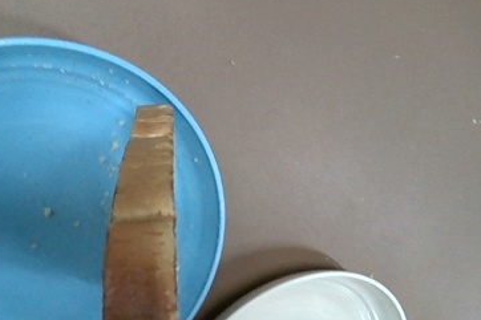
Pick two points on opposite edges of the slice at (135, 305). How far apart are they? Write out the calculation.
Actual span ≈ 1.6 cm
Endpoints: (103, 306), (177, 304)
Span in pixels = sqrt((177 - 103)^2 + (306 - 304)^2) = 74 px
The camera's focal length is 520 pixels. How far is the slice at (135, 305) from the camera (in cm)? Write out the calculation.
Depth = focal length * actual span / span in pixels = 520 * 1.6 / 74 = 11.2 cm
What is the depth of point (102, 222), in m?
0.27
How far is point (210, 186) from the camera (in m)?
0.27
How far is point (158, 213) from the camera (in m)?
0.13
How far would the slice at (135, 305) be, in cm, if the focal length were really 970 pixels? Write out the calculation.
Depth = focal length * actual span / span in pixels = 970 * 1.6 / 74 = 21.0 cm
